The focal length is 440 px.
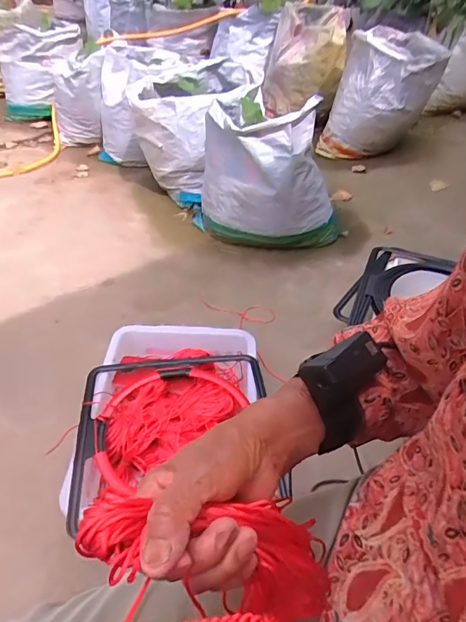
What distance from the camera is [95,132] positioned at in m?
2.009

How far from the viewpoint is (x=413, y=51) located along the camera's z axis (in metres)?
1.680

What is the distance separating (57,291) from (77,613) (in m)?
0.989

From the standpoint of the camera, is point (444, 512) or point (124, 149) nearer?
point (444, 512)

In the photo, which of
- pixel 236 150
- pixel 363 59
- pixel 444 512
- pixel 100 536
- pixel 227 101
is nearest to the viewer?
pixel 100 536

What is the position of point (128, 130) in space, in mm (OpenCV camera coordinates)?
(-413, -713, 1760)

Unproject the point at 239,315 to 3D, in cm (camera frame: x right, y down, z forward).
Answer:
(1.8, 1.2, 117.9)

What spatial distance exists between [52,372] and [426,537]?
0.903 meters

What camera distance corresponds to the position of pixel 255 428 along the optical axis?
0.308 metres

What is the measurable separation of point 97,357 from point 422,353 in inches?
34.29

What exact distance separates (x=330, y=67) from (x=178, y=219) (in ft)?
3.451

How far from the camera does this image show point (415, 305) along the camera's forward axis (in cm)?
39.0

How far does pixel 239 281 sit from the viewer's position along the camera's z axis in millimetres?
1289

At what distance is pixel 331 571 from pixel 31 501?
2.062ft

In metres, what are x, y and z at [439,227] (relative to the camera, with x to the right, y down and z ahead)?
(0.784, -0.316, 1.687)

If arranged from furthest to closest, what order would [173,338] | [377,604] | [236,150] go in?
[236,150] → [173,338] → [377,604]

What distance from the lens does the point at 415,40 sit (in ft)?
5.833

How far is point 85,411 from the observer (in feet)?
2.583

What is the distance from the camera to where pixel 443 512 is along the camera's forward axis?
27.3 centimetres

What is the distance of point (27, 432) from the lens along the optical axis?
0.890 metres

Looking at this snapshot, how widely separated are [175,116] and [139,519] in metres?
1.357

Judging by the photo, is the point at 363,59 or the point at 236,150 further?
the point at 363,59
